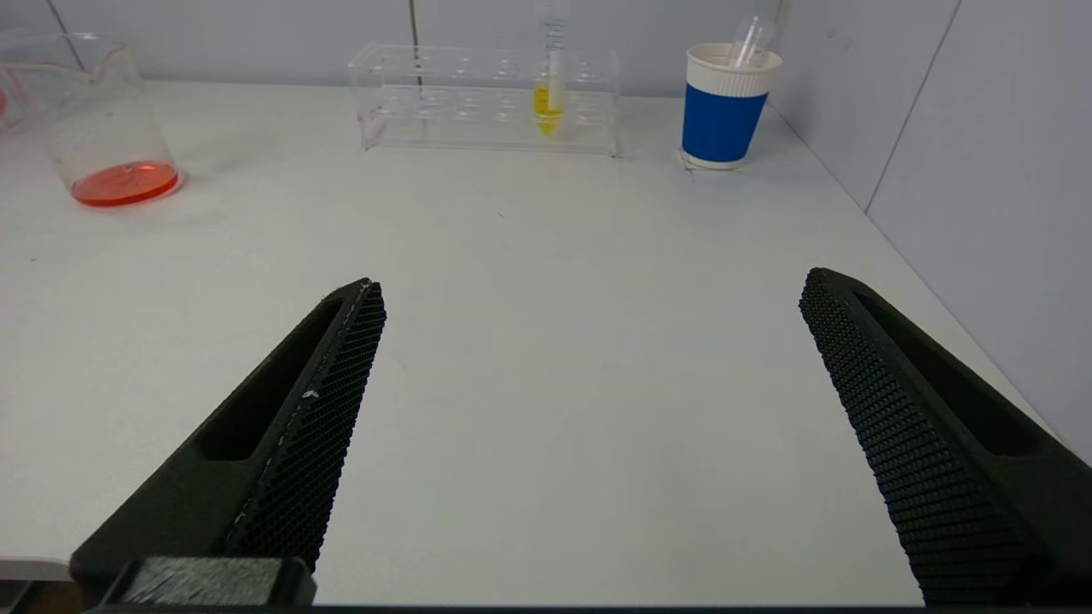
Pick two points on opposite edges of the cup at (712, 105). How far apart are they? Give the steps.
Physical size ≈ 6.3 cm
Endpoints: (685, 104), (761, 109)
Size in the image = √((761 - 685)² + (109 - 104)²) = 76 px
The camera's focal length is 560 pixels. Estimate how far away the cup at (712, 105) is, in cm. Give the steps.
Depth = focal length · physical size / size in the image = 560 · 6.3 / 76 = 46.4 cm
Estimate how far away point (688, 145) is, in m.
0.504
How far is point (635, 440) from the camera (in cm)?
26.6
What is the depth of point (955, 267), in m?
0.349
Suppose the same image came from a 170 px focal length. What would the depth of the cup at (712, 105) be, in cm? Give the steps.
Depth = focal length · physical size / size in the image = 170 · 6.3 / 76 = 14.1 cm
